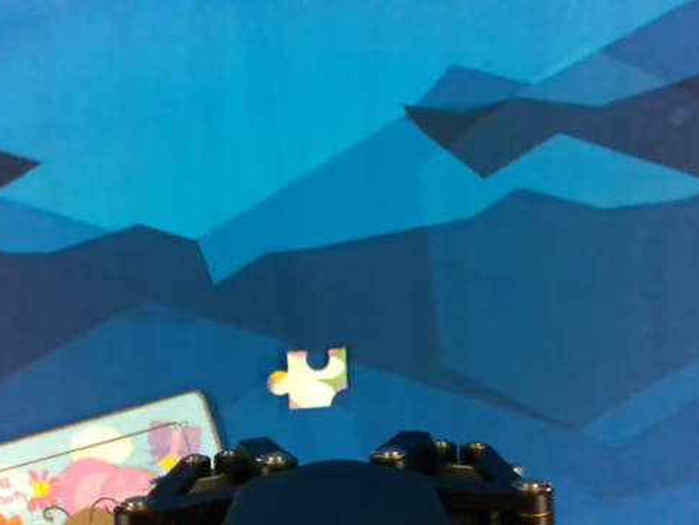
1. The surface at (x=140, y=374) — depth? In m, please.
About 0.341m.
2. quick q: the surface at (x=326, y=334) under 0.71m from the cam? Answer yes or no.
Yes.
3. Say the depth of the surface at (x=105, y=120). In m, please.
About 0.325m.
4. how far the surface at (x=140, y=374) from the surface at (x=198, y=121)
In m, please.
About 0.133m.
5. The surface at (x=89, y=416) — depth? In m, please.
About 0.344m.
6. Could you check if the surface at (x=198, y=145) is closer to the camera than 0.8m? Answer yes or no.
Yes.
